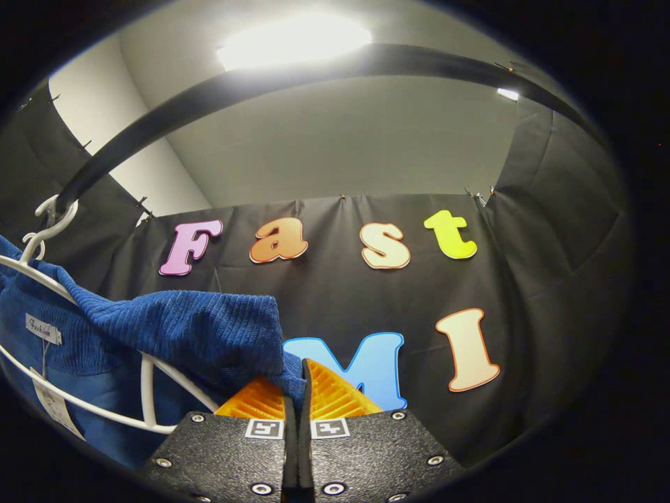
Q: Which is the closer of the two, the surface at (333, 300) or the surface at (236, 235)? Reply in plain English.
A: Weighing the surface at (333, 300) against the surface at (236, 235) for camera distance, the nearer is the surface at (333, 300).
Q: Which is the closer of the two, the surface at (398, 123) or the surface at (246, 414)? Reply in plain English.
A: Weighing the surface at (398, 123) against the surface at (246, 414) for camera distance, the nearer is the surface at (246, 414).
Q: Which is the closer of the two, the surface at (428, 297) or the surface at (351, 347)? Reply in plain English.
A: Weighing the surface at (428, 297) against the surface at (351, 347) for camera distance, the nearer is the surface at (351, 347).
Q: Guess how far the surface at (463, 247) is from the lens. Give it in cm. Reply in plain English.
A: The surface at (463, 247) has a depth from the camera of 78.8 cm.
